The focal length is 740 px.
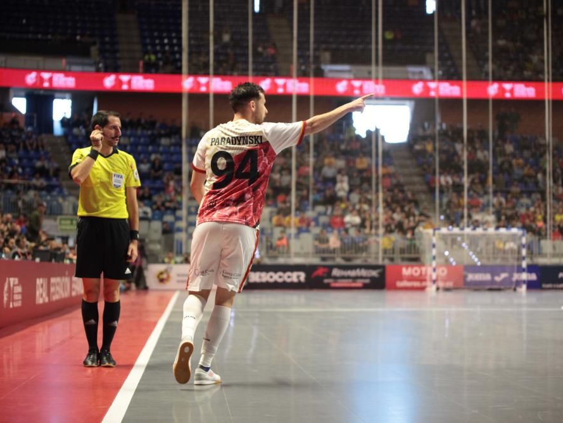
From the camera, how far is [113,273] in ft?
17.7

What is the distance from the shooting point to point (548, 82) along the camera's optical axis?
70.8ft

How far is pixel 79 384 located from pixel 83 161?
5.20ft

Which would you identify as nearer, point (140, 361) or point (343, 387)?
point (343, 387)

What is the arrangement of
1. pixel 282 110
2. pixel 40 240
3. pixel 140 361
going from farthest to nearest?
pixel 282 110 → pixel 40 240 → pixel 140 361

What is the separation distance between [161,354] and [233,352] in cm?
60

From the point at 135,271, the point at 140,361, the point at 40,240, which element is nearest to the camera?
the point at 140,361

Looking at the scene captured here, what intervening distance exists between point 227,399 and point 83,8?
87.0 ft

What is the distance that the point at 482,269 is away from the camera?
2142cm

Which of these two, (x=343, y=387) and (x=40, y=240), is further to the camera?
(x=40, y=240)

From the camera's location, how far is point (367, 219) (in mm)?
21376

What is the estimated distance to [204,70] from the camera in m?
20.2

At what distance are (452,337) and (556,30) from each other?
16.0 m

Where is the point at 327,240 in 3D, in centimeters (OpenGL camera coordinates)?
(129, -81, -2097)

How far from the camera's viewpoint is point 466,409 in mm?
3697

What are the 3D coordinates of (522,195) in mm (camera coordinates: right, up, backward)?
(7050, 482, -21808)

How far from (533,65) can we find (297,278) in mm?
9366

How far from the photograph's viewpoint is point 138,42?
2711 centimetres

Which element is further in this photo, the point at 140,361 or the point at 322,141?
the point at 322,141

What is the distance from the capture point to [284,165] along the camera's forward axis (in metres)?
21.7

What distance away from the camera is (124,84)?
26.2 m

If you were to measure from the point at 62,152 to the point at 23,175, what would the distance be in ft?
12.2

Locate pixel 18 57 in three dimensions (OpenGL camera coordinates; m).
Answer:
(-9.45, 5.52, -26.48)
